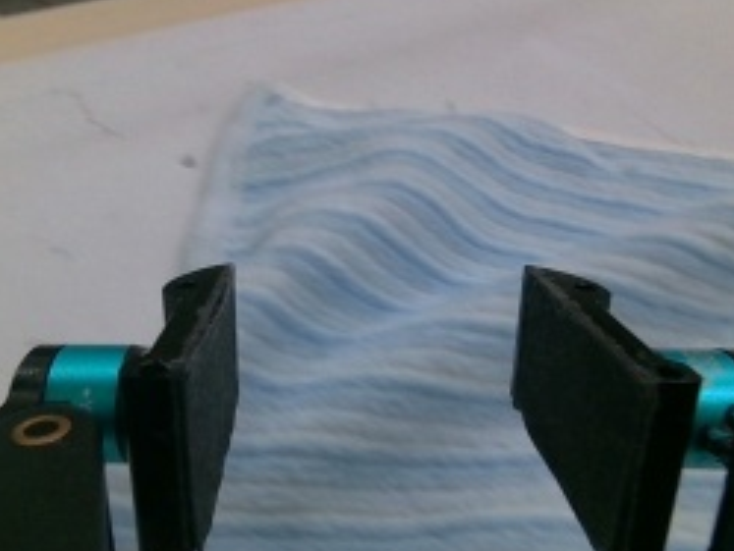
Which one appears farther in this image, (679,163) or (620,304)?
(679,163)

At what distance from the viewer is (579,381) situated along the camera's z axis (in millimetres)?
88

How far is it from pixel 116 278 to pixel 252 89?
0.113 metres

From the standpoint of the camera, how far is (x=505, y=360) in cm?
19.4

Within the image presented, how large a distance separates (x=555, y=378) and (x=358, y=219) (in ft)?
0.453

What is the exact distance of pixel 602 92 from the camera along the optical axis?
303 mm

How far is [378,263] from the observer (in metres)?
0.212

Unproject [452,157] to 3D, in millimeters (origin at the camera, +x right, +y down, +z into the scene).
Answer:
(33, -46, 256)

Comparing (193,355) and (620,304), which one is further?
(620,304)

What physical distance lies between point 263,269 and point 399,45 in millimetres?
157

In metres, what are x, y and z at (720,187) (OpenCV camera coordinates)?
(0.141, -0.035, 0.267)

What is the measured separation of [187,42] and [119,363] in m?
0.244

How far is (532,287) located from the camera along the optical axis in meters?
0.106

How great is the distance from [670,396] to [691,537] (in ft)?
0.382

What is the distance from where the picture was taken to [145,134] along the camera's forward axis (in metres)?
0.239

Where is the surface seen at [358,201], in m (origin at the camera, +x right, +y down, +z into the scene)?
(-0.004, -0.026, 0.231)

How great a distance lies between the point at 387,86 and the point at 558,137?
75 mm

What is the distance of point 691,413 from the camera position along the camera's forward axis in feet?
0.243

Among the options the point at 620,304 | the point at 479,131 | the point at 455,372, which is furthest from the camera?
the point at 479,131

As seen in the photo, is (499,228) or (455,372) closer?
(455,372)

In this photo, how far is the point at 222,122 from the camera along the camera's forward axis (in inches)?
9.89

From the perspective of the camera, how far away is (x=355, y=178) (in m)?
0.239

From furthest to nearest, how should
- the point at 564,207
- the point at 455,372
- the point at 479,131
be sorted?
1. the point at 479,131
2. the point at 564,207
3. the point at 455,372
